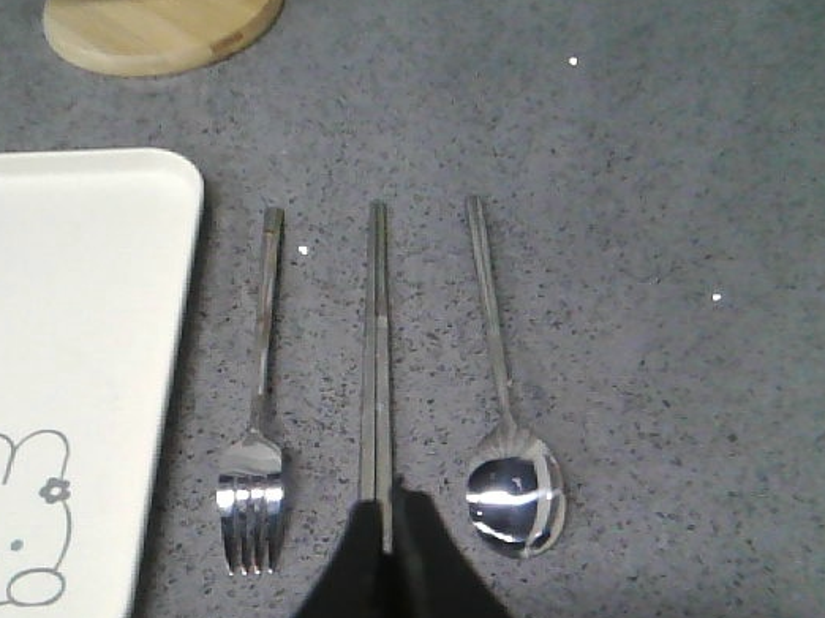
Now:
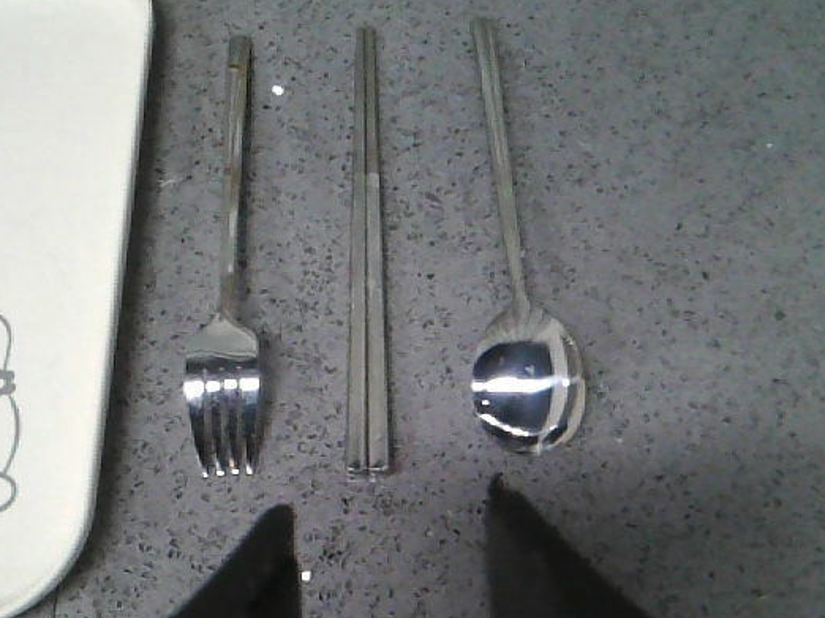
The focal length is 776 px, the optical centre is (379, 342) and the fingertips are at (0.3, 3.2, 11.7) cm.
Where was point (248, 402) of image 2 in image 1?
[272, 508]
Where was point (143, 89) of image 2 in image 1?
[192, 249]
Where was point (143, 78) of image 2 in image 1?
[192, 240]
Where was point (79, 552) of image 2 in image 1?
out of view
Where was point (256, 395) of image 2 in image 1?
[279, 503]
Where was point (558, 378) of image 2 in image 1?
[542, 492]
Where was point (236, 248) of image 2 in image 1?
[265, 377]
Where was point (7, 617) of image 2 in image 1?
out of view
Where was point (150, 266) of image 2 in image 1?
[191, 392]
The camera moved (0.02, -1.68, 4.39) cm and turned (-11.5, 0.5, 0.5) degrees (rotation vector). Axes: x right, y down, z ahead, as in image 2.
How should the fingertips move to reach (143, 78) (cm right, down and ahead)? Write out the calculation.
Match in image 1: (192, 240)
Lens distortion: small
Without the rotation = (192, 240) rotated by (11.5, -0.5, -0.5) degrees = (174, 76)
Parallax in x = 174 - 143 = 31 px
Pixels from centre = 174 - 379 = -205 px
Depth = (focal length * move right - pixels from centre * move ahead) / parallax = (776 * 0.02 - (-205) * 4.39) / 31 = (15.52 - (-899.95)) / 31 = 915.47 / 31 = 29.5 cm
Right of the camera: about -8.9 cm
Down from the camera: about -9.9 cm
From the fingertips = (right, down, depth) - fingertips = (-8.9, -9.9, 29.5) - (0.3, 3.2, 11.7) = (-9.2, -13.1, 17.8) cm
Between the fingers? no
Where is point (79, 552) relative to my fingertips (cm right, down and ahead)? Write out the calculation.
Match in image 1: out of view, so can't triangulate
Estimated depth: about 23.4 cm
Right of the camera = (x - centre x) * depth / focal length = (79 - 379) * 23.4 / 776 = -9.0 cm
Down from the camera = (y - centre y) * depth / focal length = (552 - 342) * 23.4 / 776 = 6.3 cm
From the fingertips = (right, down, depth) - fingertips = (-9.0, 6.3, 23.4) - (0.3, 3.2, 11.7) = (-9.3, 3.1, 11.7) cm
Between the fingers? no
